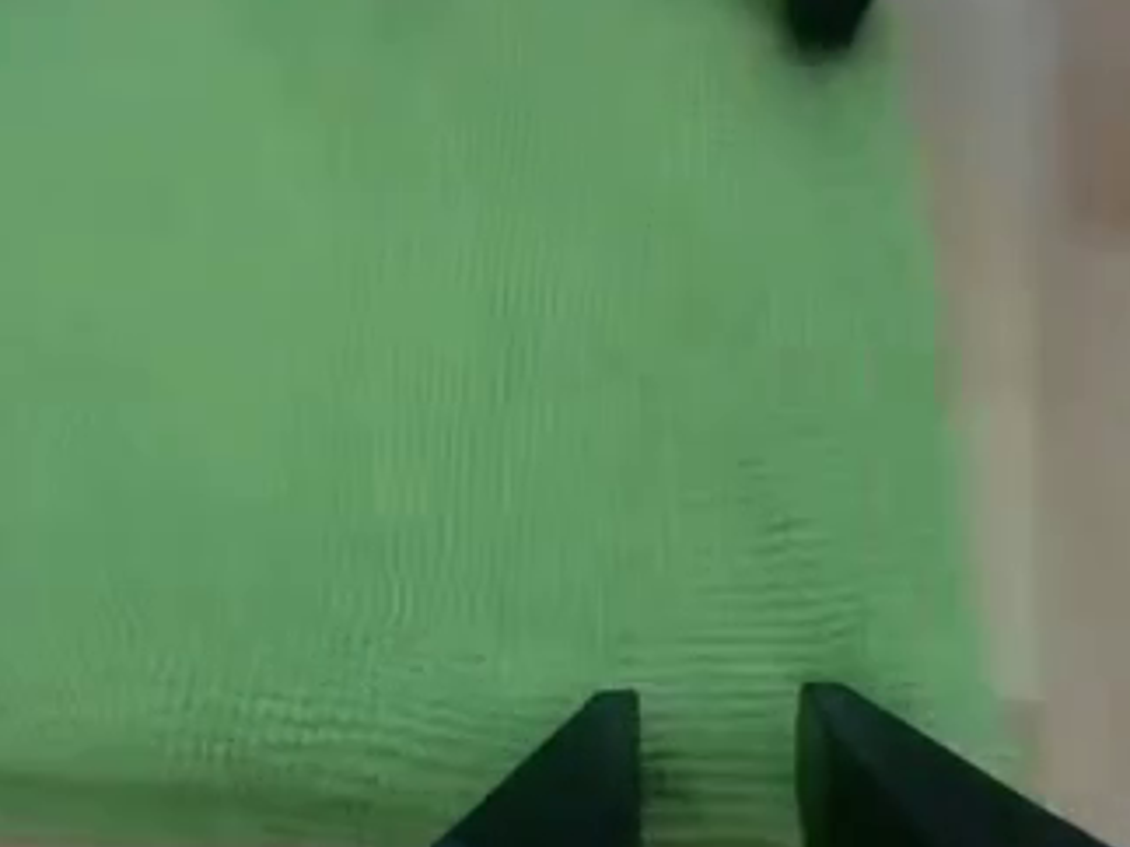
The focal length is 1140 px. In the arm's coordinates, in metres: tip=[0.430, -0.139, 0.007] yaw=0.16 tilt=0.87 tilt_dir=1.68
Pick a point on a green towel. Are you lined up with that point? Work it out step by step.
Green towel: at (215, 369)
Spot straight below the gripper: (697, 777)
Gap right in the picture ≈ -0.056 m
Gap up in the picture ≈ 0.047 m
Picture right, in the arm's axes = (cos(yaw), sin(yaw)) = (cos(0.16), sin(0.16)) = (0.987, 0.159)
Picture up, in the arm's axes = (-sin(yaw), cos(yaw)) = (-0.159, 0.987)
Move = gap right · picture right + gap up · picture up = -0.056 · (0.987, 0.159) + 0.047 · (-0.159, 0.987) = (-0.063, 0.037) m
New position = tip + move = (0.430, -0.139) + (-0.063, 0.037) = (0.367, -0.102) m
Distance to move = √((-0.063)² + 0.037²) = 0.073 m
Lined up (within 0.02 m)? 0.073 ≥ 0.02, so no
